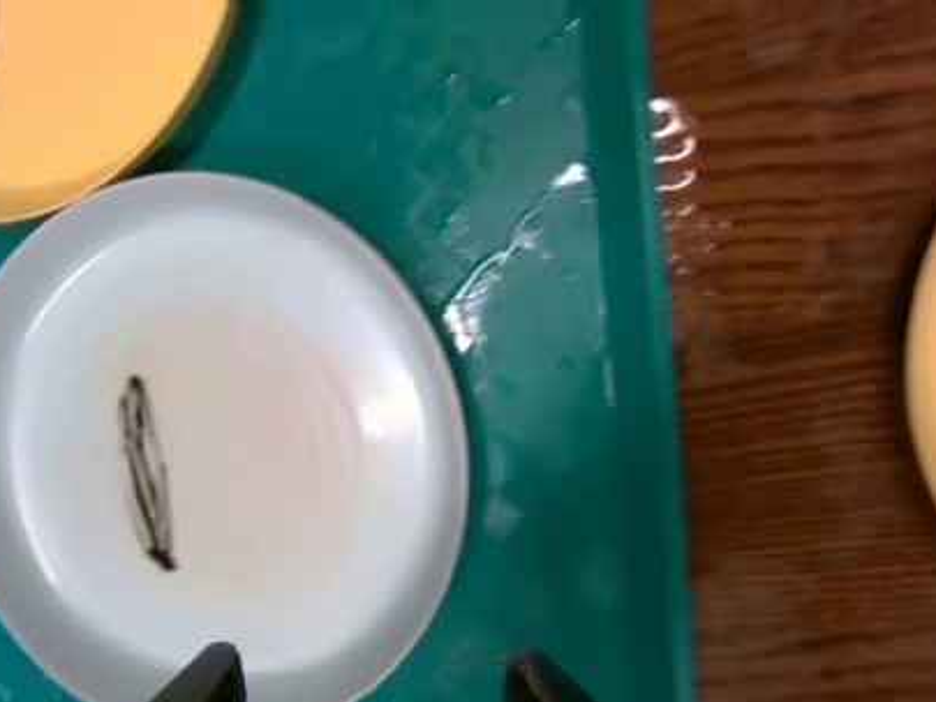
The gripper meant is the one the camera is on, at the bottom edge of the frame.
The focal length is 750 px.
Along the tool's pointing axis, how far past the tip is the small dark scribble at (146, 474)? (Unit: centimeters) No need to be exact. roughly 16 centimeters
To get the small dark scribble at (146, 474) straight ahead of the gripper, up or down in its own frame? down
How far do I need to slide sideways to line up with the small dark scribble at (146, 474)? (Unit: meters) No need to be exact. left by 0.08 meters
